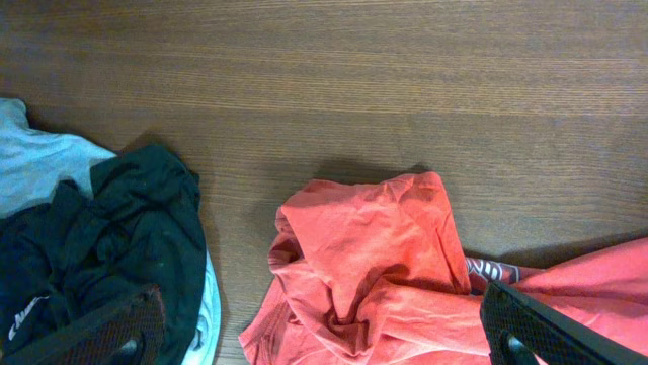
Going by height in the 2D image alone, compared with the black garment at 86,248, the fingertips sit lower.
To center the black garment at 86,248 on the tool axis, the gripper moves 9.3 in left and 5.0 in down.
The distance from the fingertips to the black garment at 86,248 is 12.9 in.
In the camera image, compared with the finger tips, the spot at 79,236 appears higher.
